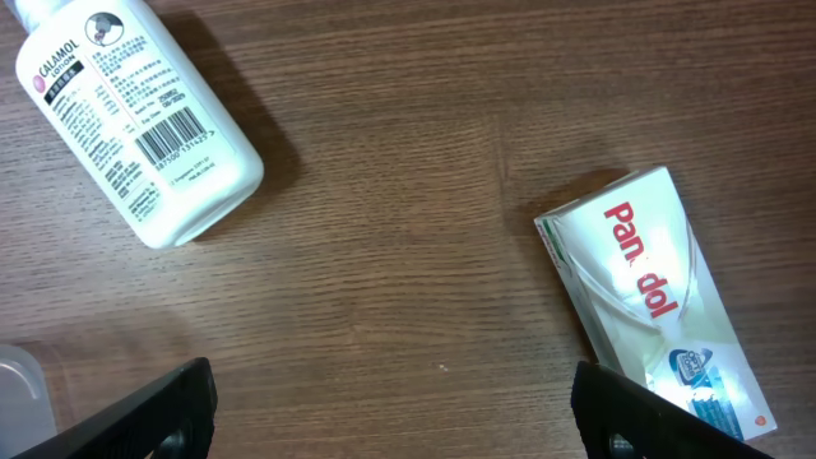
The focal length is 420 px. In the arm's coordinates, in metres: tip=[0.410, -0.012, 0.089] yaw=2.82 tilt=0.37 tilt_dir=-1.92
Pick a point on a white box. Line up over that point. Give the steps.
White box: at (619, 236)
Going straight down, the gripper lands at: (402, 290)
Gap right in the picture: about 0.086 m
Gap up in the picture: about 0.027 m
Picture right, in the arm's axes = (cos(yaw), sin(yaw)) = (cos(2.82), sin(2.82)) = (-0.949, 0.316)
Picture up, in the arm's axes = (-sin(yaw), cos(yaw)) = (-0.316, -0.949)
Move = gap right * picture right + gap up * picture up = 0.086 * (-0.949, 0.316) + 0.027 * (-0.316, -0.949) = (-0.090, 0.002) m
Goal = tip + move = (0.410, -0.012) + (-0.090, 0.002) = (0.320, -0.010) m
Length of the move = sqrt((-0.090)^2 + 0.002^2) = 0.090 m
Lined up before the move (within 0.02 m)? 0.090 >= 0.02, so no
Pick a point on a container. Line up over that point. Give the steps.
Container: at (120, 93)
Going straight down, the gripper lands at: (402, 290)
Gap right in the picture: about -0.107 m
Gap up in the picture: about 0.081 m
Picture right, in the arm's axes = (cos(yaw), sin(yaw)) = (cos(2.82), sin(2.82)) = (-0.949, 0.316)
Picture up, in the arm's axes = (-sin(yaw), cos(yaw)) = (-0.316, -0.949)
Move = gap right * picture right + gap up * picture up = -0.107 * (-0.949, 0.316) + 0.081 * (-0.316, -0.949) = (0.076, -0.111) m
Goal = tip + move = (0.410, -0.012) + (0.076, -0.111) = (0.486, -0.123) m
Length of the move = sqrt(0.076^2 + (-0.111)^2) = 0.135 m
Lined up before the move (within 0.02 m)? 0.135 >= 0.02, so no
